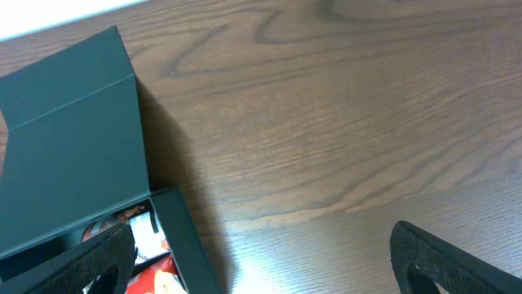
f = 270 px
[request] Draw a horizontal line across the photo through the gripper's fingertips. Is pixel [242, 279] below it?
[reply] Yes.
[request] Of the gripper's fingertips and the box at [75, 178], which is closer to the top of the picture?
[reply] The box at [75, 178] is nearer the top of the picture than the gripper's fingertips.
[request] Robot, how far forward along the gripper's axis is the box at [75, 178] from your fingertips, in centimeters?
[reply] 19.6 centimeters more.
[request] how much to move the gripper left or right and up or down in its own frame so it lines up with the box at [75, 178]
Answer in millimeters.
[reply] You'd move 221 millimeters to the left and 95 millimeters down.
